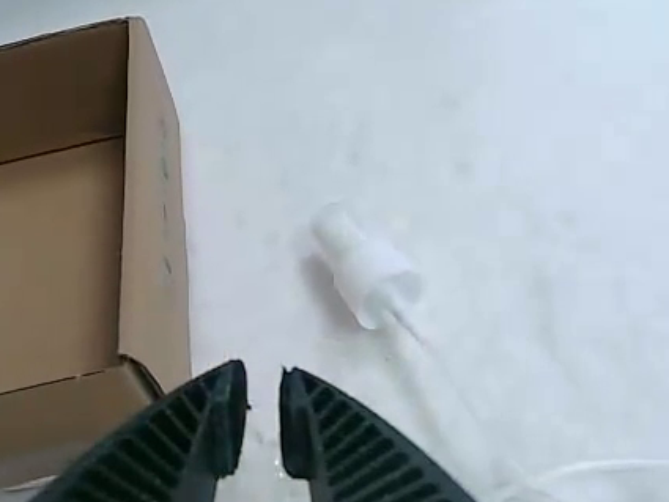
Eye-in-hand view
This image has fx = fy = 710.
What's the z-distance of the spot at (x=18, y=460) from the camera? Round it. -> 21 cm
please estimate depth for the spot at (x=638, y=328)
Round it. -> 23 cm
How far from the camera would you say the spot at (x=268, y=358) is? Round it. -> 23 cm
